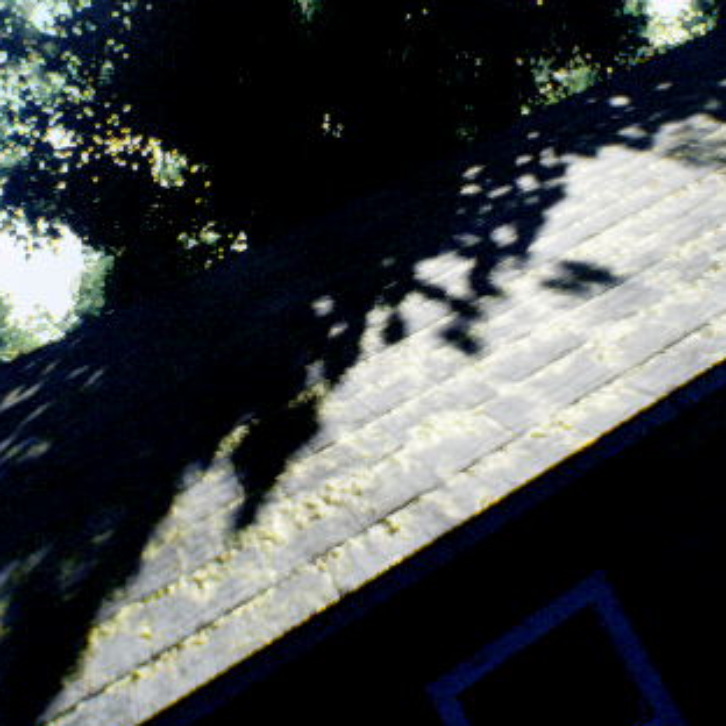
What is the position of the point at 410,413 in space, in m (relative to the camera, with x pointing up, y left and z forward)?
(-0.20, -0.20, 3.21)

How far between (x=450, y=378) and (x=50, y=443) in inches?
114

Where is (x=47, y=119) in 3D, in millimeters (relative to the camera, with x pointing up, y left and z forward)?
(8165, 10547, 24076)

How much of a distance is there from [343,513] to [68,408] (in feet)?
11.5

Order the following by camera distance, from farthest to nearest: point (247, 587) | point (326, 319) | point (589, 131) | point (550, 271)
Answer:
point (589, 131) > point (326, 319) > point (550, 271) > point (247, 587)

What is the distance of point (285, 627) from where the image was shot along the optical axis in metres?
2.29

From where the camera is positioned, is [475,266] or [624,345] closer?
[624,345]

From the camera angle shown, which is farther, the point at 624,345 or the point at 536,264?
the point at 536,264

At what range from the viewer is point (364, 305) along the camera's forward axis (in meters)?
4.87

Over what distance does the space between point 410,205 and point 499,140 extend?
2248 millimetres

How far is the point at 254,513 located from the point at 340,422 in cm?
62

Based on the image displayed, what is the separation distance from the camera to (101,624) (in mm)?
2714

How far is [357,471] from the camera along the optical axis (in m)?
2.95

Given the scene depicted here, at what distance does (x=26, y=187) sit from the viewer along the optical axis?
22.6m

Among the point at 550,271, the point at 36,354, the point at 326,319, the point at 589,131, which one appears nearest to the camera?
the point at 550,271

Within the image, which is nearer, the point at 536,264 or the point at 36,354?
the point at 536,264

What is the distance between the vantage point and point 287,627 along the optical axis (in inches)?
90.2

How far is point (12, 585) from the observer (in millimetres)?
3273

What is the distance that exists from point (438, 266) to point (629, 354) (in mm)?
2267

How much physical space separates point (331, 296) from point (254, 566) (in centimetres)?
301

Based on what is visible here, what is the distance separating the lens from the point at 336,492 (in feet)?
9.42

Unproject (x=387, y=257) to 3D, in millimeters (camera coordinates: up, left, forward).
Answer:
(851, -192, 5810)

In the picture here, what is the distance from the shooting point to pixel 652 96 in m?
7.51
